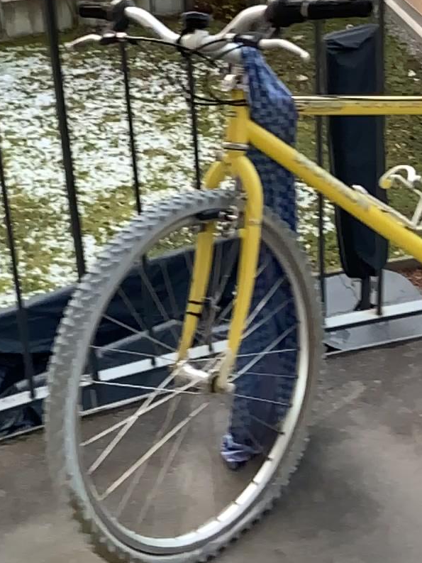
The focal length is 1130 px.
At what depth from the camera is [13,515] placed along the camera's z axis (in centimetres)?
209

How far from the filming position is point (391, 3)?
215cm

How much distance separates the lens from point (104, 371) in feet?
7.28

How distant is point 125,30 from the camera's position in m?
1.90

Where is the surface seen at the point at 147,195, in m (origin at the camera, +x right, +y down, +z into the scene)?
(-0.11, -0.15, 1.98)

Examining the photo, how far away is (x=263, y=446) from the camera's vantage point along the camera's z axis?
222cm

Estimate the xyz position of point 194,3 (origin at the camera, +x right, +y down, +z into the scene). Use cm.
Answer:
(-3, -46, 184)

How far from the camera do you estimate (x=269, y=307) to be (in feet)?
7.20

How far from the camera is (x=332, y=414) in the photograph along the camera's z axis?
229cm

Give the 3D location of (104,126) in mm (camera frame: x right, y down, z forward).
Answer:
(-195, -281, 2051)

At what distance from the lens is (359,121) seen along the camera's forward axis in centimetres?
221

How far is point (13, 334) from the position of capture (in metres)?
2.22
